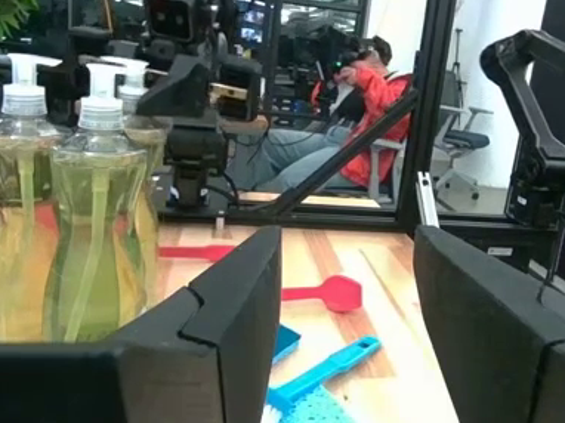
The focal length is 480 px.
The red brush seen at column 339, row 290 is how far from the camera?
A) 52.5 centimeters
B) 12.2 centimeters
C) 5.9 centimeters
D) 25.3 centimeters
A
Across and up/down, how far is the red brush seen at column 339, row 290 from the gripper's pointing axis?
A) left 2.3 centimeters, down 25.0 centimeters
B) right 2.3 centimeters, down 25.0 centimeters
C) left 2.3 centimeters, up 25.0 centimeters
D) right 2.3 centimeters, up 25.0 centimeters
B
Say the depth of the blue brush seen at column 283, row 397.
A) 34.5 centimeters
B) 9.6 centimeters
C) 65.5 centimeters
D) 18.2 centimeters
A
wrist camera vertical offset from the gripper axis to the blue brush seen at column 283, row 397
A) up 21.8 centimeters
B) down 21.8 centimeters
B
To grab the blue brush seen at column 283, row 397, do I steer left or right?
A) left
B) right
A
